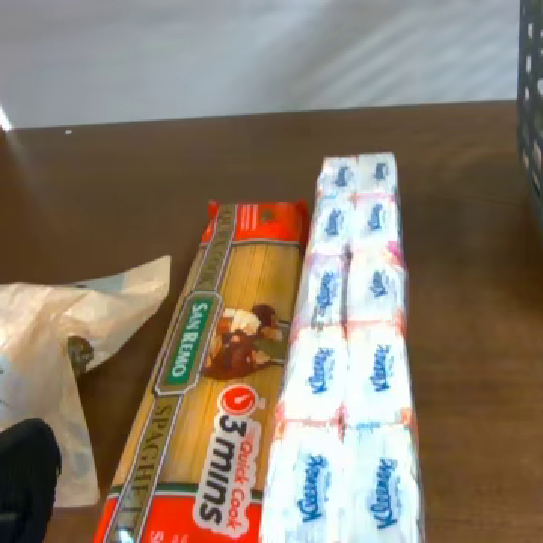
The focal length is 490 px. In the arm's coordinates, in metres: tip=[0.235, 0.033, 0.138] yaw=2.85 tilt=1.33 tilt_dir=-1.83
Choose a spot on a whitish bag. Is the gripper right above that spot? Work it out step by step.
Whitish bag: at (39, 331)
Going straight down, the gripper lands: below the picture
Gap right in the picture ≈ -0.176 m
Gap up in the picture ≈ 0.140 m
Picture right, in the arm's axes = (cos(yaw), sin(yaw)) = (cos(2.85), sin(2.85)) = (-0.958, 0.287)
Picture up, in the arm's axes = (-sin(yaw), cos(yaw)) = (-0.287, -0.958)
Move = gap right × picture right + gap up × picture up = -0.176 × (-0.958, 0.287) + 0.140 × (-0.287, -0.958) = (0.128, -0.185) m
New position = tip + move = (0.235, 0.033) + (0.128, -0.185) = (0.363, -0.152) m
Length of the move = √(0.128² + (-0.185)²) = 0.225 m
Lined up (within 0.02 m)? 0.225 ≥ 0.02, so no
